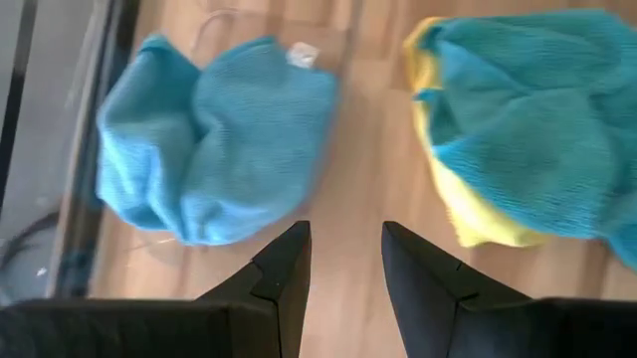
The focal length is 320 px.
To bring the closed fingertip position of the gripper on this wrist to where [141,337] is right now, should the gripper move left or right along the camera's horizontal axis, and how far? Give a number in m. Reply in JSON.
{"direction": "left", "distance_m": 0.030}

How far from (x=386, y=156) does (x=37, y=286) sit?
0.328 meters

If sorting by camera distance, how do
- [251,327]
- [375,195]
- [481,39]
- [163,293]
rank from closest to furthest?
1. [251,327]
2. [481,39]
3. [375,195]
4. [163,293]

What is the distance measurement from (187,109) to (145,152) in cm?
4.5

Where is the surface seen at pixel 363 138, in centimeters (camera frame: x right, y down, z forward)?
(3.3, -3.4, 25.1)

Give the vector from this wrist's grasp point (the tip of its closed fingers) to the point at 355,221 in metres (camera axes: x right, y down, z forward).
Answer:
(0.017, 0.011, 0.140)

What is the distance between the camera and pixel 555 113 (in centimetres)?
18.3

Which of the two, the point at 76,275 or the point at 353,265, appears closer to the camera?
the point at 353,265

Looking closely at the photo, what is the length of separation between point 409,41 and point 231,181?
163 millimetres

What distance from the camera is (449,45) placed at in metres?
0.204

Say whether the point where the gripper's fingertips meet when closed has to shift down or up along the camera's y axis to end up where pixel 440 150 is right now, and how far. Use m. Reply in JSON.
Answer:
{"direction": "up", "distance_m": 0.036}

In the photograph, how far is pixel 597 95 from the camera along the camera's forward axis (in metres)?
0.187

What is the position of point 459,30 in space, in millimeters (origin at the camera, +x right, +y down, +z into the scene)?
(91, -100, 210)

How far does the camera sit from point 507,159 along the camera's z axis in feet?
0.563

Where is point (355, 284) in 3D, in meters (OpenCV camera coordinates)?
(0.027, 0.079, 0.247)

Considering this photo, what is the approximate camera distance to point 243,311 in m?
0.039

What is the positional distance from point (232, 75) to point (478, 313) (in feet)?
0.706

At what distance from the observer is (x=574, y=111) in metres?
0.181

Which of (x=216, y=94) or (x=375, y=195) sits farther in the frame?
(x=375, y=195)

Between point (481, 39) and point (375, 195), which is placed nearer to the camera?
point (481, 39)

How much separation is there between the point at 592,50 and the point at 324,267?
0.221 metres

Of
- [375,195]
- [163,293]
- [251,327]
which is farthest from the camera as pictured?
[163,293]

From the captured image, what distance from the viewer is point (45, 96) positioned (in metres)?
0.301

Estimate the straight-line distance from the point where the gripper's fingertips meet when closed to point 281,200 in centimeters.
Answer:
11.9

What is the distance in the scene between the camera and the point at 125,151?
0.636ft

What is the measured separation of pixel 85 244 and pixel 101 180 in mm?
115

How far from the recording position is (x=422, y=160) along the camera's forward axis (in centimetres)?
24.2
